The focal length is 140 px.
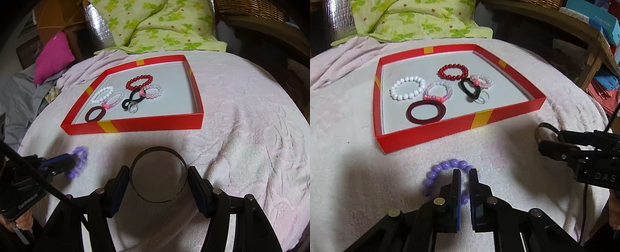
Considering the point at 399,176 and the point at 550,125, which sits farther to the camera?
the point at 550,125

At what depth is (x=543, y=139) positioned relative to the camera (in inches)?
7.19

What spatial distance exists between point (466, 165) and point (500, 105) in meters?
0.119

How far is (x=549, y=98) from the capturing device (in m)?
0.288

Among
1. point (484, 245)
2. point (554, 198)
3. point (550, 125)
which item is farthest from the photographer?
point (550, 125)

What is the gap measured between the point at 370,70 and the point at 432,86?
0.218m

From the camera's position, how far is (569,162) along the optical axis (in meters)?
0.115

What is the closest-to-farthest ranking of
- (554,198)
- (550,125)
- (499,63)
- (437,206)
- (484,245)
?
1. (437,206)
2. (484,245)
3. (554,198)
4. (550,125)
5. (499,63)

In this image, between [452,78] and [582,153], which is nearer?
[582,153]

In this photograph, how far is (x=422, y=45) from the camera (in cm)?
43.2

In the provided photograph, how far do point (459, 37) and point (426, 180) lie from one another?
611mm

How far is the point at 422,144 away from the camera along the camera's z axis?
0.543ft

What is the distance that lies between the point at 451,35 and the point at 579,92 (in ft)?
1.825

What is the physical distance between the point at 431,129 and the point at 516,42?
1108 millimetres

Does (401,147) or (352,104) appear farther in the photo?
(352,104)

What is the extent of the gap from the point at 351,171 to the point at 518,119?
24.4 centimetres

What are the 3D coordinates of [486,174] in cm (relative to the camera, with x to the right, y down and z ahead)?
(2.4, 5.2, 14.9)

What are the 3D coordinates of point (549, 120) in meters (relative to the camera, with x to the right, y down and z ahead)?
(0.152, -0.013, 0.227)

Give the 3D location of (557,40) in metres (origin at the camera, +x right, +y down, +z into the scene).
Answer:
(0.566, -0.541, 0.632)

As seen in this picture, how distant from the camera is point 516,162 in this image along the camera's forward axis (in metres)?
0.161

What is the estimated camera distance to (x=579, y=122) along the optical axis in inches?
9.54

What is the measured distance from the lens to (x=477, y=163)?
156mm

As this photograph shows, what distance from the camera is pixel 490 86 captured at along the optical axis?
0.850 feet
